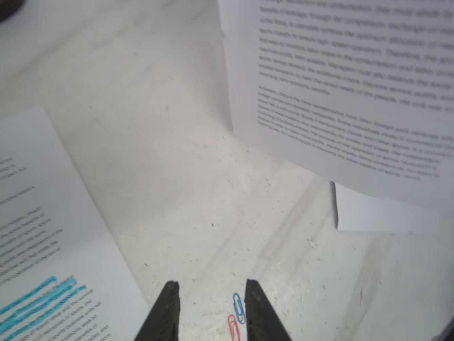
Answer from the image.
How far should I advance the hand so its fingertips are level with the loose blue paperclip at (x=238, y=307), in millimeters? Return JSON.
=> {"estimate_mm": 81}
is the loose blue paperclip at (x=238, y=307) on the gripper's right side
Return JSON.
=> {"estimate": true}
